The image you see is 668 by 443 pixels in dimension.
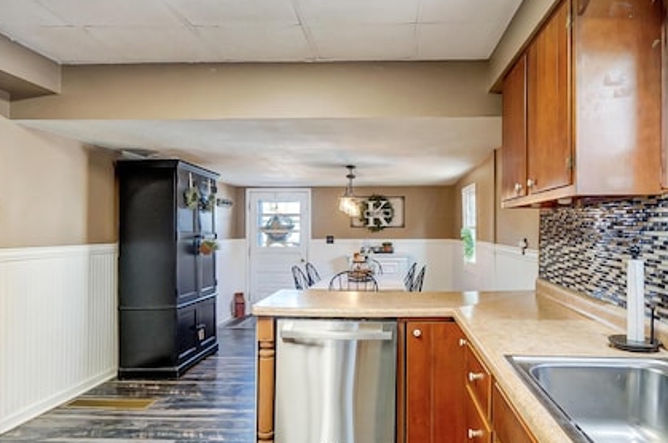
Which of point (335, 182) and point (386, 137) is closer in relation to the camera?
point (386, 137)

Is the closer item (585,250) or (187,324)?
(585,250)

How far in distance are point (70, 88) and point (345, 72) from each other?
5.69 ft

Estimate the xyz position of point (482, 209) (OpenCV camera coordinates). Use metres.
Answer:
(1.53, -0.12, 4.97)

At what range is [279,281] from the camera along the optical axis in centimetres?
788

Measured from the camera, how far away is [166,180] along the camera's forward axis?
15.0 ft

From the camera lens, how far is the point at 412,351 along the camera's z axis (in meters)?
2.52

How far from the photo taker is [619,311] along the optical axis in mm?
1895

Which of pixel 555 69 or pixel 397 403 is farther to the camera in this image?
pixel 397 403

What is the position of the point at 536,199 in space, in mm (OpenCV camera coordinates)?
(898, -95, 2113)

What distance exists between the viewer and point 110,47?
9.50 feet

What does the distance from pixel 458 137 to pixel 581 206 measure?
1368mm

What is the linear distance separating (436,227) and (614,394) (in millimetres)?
6306

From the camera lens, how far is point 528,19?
2.07 metres

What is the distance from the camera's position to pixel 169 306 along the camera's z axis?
15.0ft

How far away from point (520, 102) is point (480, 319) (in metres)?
1.06

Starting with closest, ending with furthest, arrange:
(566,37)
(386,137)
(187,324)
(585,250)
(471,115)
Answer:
(566,37)
(585,250)
(471,115)
(386,137)
(187,324)

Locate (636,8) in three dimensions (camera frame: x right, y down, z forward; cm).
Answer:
(105, -74, 160)

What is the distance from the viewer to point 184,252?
4.73m

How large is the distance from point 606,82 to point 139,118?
105 inches

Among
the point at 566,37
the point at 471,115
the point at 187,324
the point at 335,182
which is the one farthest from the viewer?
the point at 335,182

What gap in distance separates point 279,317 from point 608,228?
1633 mm

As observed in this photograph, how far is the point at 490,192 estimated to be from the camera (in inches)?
177
